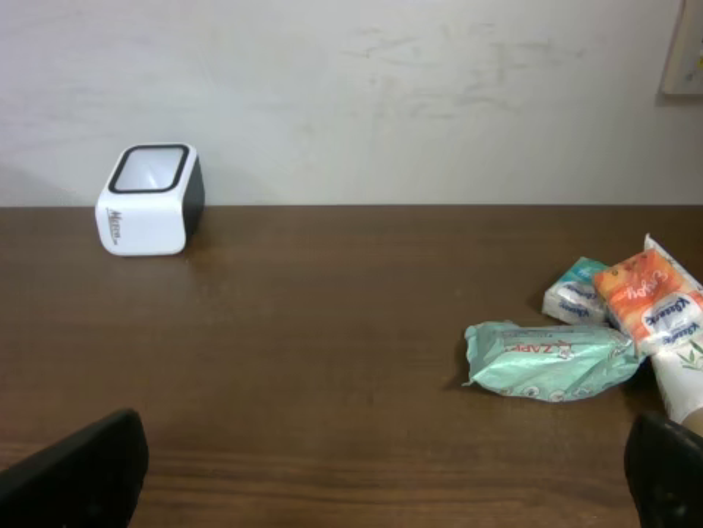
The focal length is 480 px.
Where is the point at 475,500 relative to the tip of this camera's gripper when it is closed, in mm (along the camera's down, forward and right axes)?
(98, 168, 64)

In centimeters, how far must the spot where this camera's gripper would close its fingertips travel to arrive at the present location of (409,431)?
22.7

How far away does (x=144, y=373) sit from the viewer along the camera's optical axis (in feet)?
1.20

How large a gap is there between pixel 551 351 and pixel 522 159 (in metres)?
0.36

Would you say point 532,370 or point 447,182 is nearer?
point 532,370

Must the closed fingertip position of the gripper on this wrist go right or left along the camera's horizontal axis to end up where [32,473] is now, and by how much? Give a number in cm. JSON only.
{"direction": "left", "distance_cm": 5.1}

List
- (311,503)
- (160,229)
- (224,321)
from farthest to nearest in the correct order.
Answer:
(160,229), (224,321), (311,503)

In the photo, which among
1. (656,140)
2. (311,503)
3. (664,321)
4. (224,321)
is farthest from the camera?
(656,140)

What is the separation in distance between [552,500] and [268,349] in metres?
0.23

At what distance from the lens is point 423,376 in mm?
351

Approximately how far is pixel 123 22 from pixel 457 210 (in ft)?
1.46

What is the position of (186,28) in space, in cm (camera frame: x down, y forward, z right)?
(-26.4, 54.0, -18.4)

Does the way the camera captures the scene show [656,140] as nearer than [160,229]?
No

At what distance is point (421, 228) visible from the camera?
566mm

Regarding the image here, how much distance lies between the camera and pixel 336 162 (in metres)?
0.61

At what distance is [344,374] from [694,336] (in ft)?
0.79

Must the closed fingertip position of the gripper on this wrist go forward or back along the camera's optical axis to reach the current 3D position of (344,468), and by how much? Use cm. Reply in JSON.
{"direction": "forward", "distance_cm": 19.0}

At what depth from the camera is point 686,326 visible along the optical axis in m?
0.30

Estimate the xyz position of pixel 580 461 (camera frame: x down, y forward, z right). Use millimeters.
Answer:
(120, 280, 139)

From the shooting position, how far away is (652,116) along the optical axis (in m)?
0.56

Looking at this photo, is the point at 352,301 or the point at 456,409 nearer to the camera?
the point at 456,409

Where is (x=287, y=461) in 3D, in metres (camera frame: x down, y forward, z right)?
(0.120, 0.291, -0.038)

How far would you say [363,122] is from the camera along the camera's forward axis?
582 mm

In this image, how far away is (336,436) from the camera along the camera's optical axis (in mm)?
306

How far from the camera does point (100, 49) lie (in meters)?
0.56

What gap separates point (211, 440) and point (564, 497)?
0.706 ft

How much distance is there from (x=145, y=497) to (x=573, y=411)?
0.891 ft
